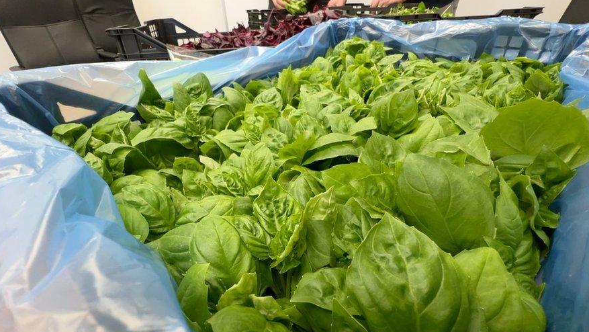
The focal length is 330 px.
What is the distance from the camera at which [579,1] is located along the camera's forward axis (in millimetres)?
1546

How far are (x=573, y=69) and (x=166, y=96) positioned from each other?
841 mm

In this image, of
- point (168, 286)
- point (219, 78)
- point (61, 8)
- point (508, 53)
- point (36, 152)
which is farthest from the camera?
point (61, 8)

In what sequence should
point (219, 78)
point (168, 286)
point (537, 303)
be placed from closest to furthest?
point (168, 286) < point (537, 303) < point (219, 78)

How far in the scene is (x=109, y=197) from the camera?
32 cm

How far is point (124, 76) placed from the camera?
675 millimetres

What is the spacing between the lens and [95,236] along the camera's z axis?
23 cm

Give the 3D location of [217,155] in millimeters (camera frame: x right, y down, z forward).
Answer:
(-131, -18, 552)

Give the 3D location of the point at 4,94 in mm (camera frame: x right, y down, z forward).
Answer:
(-508, -125, 553)

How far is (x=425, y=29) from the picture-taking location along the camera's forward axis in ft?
3.01

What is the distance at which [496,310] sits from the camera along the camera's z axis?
21 cm

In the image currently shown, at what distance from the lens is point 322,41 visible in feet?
3.21

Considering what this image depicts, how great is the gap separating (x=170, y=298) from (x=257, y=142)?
31 centimetres

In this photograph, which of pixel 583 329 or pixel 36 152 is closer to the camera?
pixel 583 329

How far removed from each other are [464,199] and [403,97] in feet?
0.78

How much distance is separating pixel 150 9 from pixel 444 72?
118 inches

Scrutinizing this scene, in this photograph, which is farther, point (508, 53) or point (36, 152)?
point (508, 53)

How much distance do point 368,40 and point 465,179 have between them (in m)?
0.81

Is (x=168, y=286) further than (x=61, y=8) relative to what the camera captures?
No

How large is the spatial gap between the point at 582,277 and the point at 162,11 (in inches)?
135

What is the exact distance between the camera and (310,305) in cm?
25

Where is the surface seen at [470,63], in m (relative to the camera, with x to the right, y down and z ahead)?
(0.45, -0.26, 0.85)

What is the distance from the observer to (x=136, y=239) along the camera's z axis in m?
0.27
